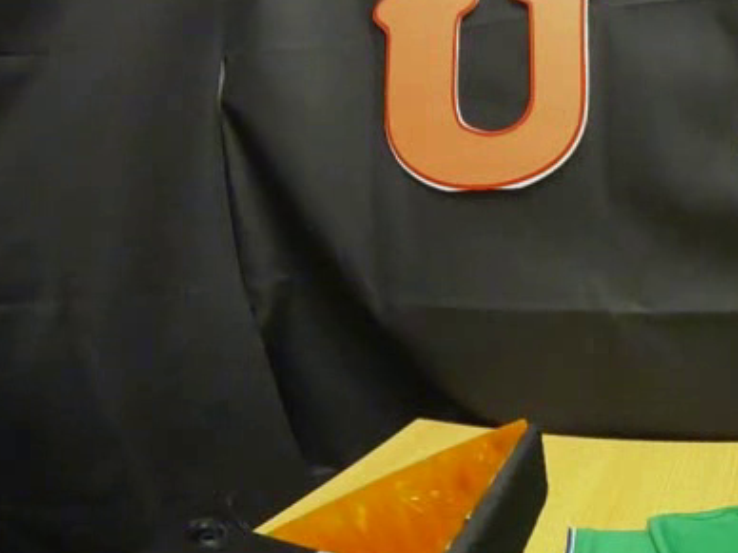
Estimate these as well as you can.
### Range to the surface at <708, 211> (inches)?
20.2

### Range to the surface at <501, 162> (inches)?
25.9

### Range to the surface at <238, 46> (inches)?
33.4

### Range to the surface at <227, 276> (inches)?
34.1

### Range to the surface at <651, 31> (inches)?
21.0

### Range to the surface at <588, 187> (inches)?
23.5

